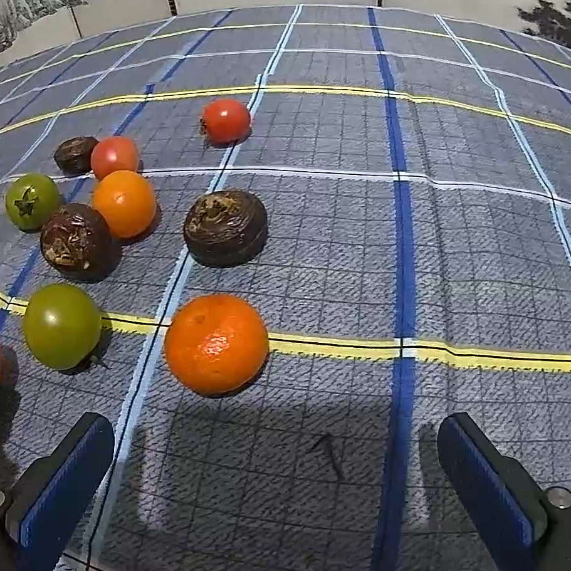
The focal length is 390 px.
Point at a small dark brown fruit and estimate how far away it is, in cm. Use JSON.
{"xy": [227, 222], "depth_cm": 16.4}
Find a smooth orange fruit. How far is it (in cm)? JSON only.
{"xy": [216, 346], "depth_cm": 12.6}
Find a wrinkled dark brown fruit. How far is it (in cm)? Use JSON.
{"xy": [74, 154], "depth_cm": 22.6}
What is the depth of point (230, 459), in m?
0.131
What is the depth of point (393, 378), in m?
0.141
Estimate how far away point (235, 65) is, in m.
0.317
